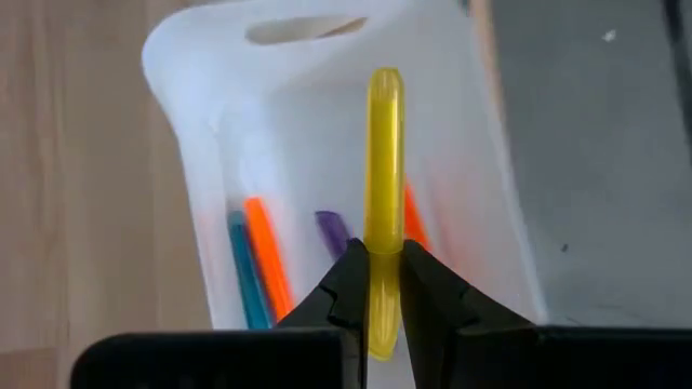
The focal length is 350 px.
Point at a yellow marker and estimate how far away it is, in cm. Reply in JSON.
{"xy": [383, 237], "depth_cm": 9.5}
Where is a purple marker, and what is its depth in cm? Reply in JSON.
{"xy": [330, 222], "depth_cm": 21.3}
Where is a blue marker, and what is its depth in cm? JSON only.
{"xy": [257, 317], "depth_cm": 19.7}
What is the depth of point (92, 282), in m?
0.197
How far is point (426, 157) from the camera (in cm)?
21.1
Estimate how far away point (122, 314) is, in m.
0.196
